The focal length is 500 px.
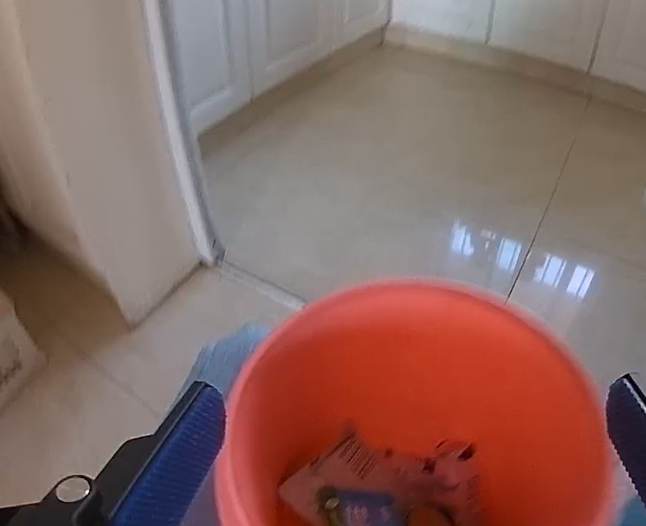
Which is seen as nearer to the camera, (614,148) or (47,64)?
(47,64)

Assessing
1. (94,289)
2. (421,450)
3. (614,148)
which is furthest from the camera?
(614,148)

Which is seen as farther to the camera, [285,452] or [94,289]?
[94,289]

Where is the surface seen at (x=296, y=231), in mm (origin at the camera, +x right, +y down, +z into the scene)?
(-62, -70, 1124)

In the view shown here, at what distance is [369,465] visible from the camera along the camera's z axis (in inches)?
15.20

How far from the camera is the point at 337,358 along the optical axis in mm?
323

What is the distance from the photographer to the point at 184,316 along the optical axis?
0.960m

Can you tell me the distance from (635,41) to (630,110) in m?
0.284

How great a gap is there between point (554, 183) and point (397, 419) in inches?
41.63

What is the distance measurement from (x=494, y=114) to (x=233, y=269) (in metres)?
0.998

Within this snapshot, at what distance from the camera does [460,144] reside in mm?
1360

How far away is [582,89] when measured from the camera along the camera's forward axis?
5.159ft

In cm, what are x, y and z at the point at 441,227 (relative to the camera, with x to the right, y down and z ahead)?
(27.1, -8.1, 111.4)

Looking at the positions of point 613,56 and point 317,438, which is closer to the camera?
point 317,438

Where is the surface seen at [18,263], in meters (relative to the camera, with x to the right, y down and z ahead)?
(-0.782, 0.008, 1.087)

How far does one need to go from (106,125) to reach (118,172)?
0.290 feet

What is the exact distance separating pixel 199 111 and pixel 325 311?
108.7 centimetres

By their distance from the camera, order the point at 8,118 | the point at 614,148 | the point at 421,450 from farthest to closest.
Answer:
the point at 614,148, the point at 8,118, the point at 421,450

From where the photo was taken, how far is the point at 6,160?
850 mm

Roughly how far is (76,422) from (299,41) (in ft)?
4.059

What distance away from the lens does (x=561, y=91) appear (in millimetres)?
1608

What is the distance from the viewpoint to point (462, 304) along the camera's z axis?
0.998 feet

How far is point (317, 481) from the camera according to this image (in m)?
0.357
